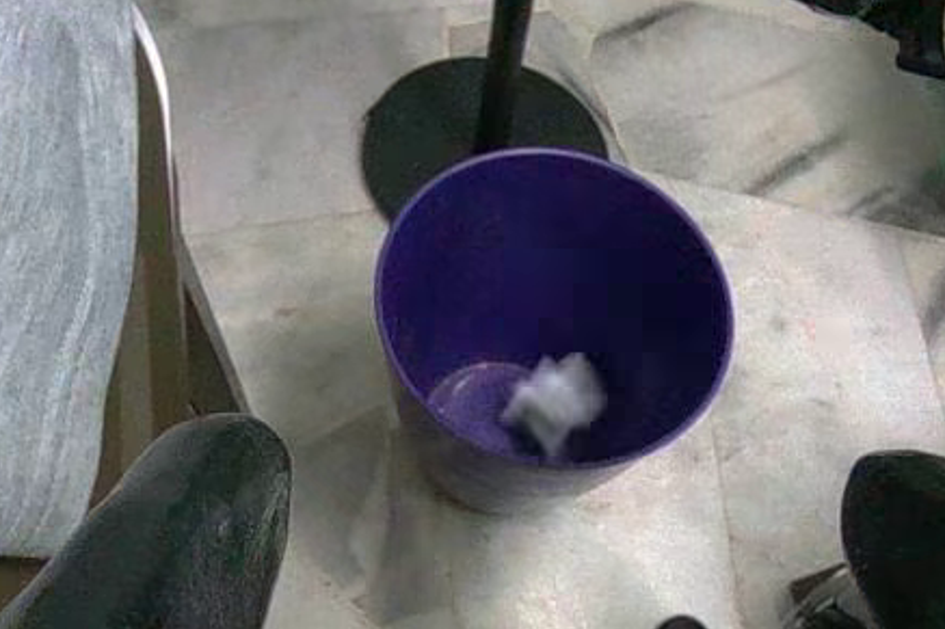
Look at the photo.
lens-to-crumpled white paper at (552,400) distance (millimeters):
850
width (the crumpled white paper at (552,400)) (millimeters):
89
